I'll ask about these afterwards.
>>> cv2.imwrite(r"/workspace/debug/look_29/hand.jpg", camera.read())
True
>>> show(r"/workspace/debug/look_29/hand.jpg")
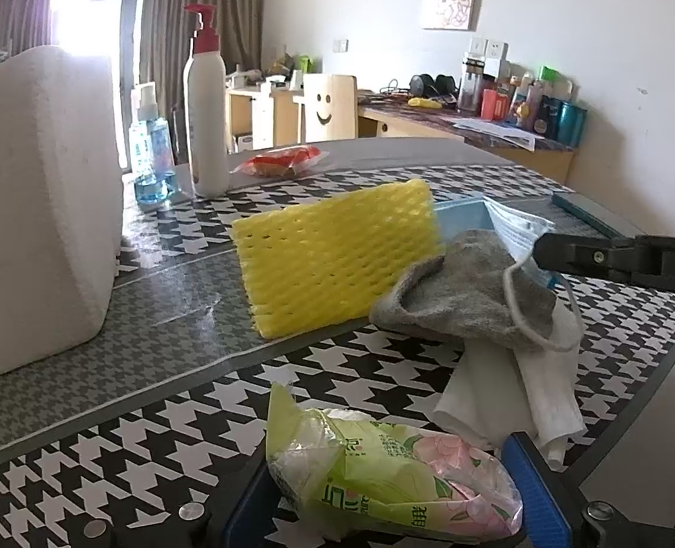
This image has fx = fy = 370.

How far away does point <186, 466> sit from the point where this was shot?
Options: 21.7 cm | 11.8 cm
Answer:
11.8 cm
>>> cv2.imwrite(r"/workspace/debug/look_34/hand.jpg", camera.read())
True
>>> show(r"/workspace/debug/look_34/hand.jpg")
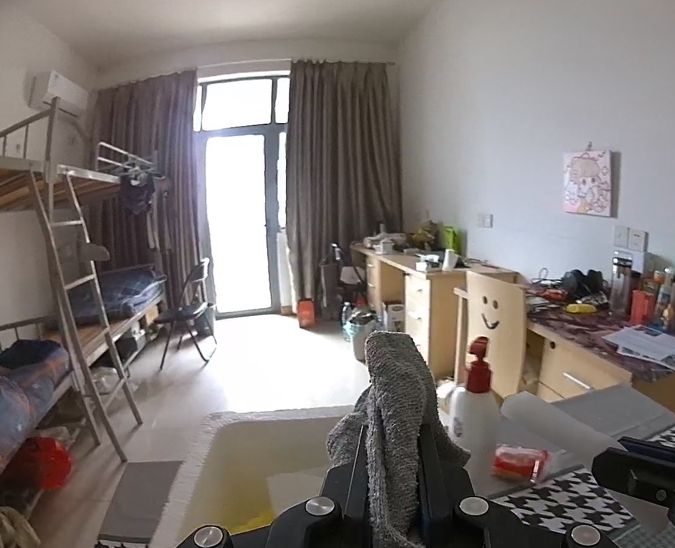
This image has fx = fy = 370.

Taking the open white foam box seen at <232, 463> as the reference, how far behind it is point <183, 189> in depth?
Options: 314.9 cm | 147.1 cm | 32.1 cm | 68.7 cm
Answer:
314.9 cm
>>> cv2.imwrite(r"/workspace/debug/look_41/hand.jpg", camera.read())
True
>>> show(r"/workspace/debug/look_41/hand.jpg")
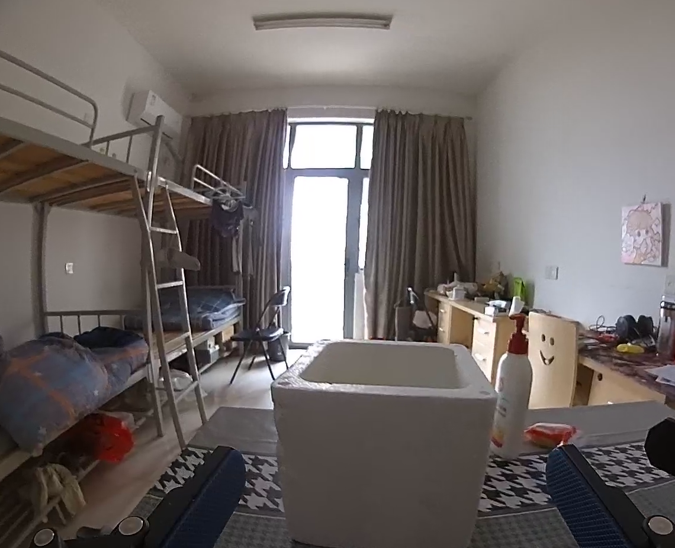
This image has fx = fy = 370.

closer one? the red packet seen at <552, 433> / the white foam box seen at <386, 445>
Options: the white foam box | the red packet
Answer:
the white foam box
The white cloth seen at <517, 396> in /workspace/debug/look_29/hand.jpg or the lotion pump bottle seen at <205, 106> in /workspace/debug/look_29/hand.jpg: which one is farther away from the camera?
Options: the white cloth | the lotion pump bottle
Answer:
the lotion pump bottle
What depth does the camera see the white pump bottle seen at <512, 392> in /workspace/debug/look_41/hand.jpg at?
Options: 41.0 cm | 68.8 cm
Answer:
41.0 cm
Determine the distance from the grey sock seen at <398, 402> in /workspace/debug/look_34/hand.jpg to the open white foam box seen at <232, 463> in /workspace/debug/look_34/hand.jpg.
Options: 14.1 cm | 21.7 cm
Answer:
21.7 cm
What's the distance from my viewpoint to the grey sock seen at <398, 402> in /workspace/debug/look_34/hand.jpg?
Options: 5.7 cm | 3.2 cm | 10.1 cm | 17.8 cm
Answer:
10.1 cm
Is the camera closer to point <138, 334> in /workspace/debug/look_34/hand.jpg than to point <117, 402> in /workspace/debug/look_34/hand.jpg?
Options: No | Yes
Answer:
No
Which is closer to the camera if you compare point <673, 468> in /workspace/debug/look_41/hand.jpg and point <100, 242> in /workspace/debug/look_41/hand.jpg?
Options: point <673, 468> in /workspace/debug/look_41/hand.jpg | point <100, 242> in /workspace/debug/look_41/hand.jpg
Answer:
point <673, 468> in /workspace/debug/look_41/hand.jpg
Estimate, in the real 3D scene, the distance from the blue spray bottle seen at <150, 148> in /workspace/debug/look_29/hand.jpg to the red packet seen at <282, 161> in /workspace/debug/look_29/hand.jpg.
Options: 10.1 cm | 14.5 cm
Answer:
14.5 cm
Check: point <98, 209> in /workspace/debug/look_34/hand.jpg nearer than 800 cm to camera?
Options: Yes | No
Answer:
Yes
